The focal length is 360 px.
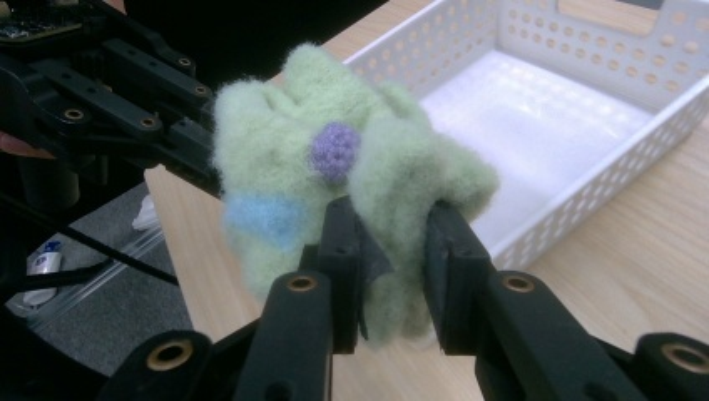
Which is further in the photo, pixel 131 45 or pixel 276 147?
pixel 131 45

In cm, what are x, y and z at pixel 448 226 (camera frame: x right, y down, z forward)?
(2.2, 0.6, 8.2)

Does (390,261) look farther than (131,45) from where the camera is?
No

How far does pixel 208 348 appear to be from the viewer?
0.058m

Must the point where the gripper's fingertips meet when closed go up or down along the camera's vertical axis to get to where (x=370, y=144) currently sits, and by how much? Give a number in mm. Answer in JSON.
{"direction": "up", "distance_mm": 20}

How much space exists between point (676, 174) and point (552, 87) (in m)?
0.122

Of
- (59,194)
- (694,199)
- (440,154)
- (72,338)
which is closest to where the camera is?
(440,154)

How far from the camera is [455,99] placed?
35.4 centimetres

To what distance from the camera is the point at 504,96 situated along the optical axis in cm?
33.7

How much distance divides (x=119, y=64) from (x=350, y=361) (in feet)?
0.707

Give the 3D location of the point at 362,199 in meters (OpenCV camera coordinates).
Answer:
(0.002, 0.000, 0.090)

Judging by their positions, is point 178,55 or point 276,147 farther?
point 178,55

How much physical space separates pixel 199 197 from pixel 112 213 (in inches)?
46.18

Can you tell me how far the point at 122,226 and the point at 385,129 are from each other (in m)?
1.432

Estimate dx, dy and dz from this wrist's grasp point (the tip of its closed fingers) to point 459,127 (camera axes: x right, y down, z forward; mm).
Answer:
(88, -73, 221)

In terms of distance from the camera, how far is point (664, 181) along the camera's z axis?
0.247 meters

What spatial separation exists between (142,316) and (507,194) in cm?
108.0

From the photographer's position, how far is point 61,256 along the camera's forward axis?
1.244 m

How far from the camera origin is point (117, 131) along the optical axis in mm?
131

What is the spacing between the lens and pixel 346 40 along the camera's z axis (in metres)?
0.487

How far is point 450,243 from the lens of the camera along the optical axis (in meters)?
0.075

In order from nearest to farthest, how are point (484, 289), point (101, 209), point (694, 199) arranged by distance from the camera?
1. point (484, 289)
2. point (694, 199)
3. point (101, 209)

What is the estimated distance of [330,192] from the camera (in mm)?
95

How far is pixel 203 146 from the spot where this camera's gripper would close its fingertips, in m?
0.079

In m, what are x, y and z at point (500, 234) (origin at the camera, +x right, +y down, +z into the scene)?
(0.107, 0.025, 0.264)

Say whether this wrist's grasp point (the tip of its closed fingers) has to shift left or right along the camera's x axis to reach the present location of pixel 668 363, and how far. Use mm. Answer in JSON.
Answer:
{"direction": "right", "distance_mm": 36}

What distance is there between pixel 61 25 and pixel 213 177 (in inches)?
3.36
